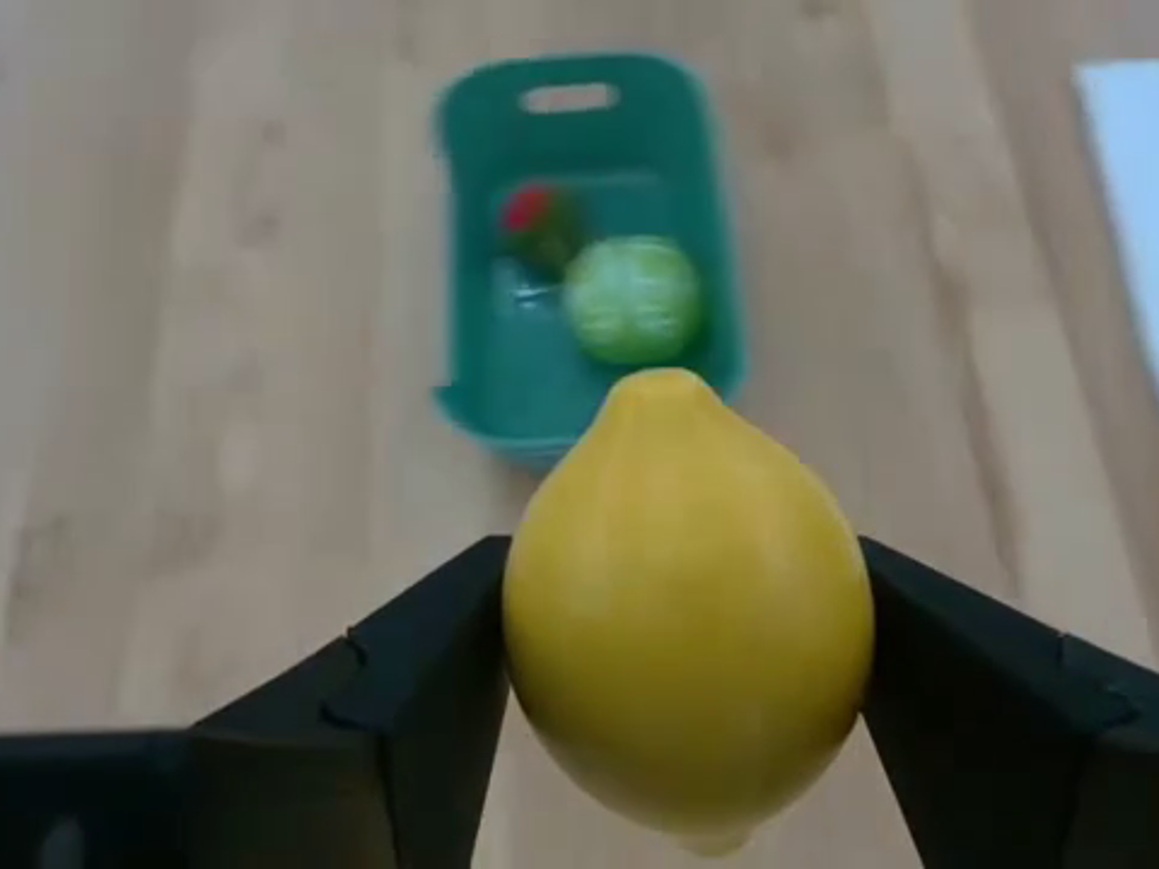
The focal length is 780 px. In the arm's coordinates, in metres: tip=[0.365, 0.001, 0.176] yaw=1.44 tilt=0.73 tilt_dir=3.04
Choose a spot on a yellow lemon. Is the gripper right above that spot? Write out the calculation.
Yellow lemon: at (684, 633)
Where the gripper would land: (684, 578)
Offset right in the picture ~ -0.002 m
Offset up in the picture ~ -0.011 m
Picture right, in the arm's axes = (cos(yaw), sin(yaw)) = (cos(1.44), sin(1.44)) = (0.130, 0.991)
Picture up, in the arm's axes = (-sin(yaw), cos(yaw)) = (-0.991, 0.130)
Move = offset right * picture right + offset up * picture up = -0.002 * (0.130, 0.991) + (-0.011) * (-0.991, 0.130) = (0.011, -0.003) m
New position = tip + move = (0.365, 0.001) + (0.011, -0.003) = (0.376, -0.002) m
Length of the move = sqrt(0.011**2 + (-0.003)**2) = 0.011 m
Lined up (within 0.02 m)? 0.011 < 0.02, so yes
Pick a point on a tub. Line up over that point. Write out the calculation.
Tub: at (578, 249)
Where the gripper would land: (684, 578)
Offset right in the picture ~ -0.029 m
Offset up in the picture ~ 0.168 m
Picture right, in the arm's axes = (cos(yaw), sin(yaw)) = (cos(1.44), sin(1.44)) = (0.130, 0.991)
Picture up, in the arm's axes = (-sin(yaw), cos(yaw)) = (-0.991, 0.130)
Move = offset right * picture right + offset up * picture up = -0.029 * (0.130, 0.991) + 0.168 * (-0.991, 0.130) = (-0.170, -0.007) m
New position = tip + move = (0.365, 0.001) + (-0.170, -0.007) = (0.195, -0.006) m
Length of the move = sqrt((-0.170)**2 + (-0.007)**2) = 0.170 m
Lined up already (within 0.02 m)? 0.170 >= 0.02, so no
